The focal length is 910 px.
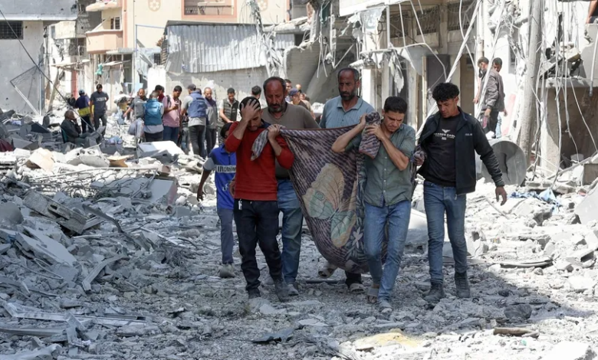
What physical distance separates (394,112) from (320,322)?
1.64 meters

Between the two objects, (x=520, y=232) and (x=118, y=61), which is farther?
(x=118, y=61)

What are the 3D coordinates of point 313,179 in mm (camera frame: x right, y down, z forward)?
(121, -3, 7359)

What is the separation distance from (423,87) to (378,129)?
19053 mm

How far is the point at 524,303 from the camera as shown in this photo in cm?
696

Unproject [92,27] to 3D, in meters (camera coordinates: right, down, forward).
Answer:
(-16.02, -11.80, 70.75)

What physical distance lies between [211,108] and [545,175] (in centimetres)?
737

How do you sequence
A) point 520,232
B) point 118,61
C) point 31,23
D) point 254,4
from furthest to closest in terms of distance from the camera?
point 118,61
point 254,4
point 31,23
point 520,232

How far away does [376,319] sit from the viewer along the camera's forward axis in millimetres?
6621

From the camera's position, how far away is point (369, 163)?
7027 mm

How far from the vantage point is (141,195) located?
13.9 meters

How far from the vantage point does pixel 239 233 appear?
23.6 ft

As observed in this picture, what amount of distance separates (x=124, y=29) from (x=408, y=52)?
37646 mm

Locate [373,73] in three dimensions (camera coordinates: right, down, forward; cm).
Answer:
(251, -357, 3066)

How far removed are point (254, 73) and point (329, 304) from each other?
3451cm

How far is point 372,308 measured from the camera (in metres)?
6.98

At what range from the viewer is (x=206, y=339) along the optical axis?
615cm

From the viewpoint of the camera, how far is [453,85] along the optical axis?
7117 millimetres

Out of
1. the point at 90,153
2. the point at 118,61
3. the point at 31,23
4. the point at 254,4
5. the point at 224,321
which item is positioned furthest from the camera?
the point at 118,61

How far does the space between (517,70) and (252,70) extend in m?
25.5

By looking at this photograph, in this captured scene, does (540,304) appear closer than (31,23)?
Yes

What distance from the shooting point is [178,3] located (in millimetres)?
57656

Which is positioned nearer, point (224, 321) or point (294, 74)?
point (224, 321)
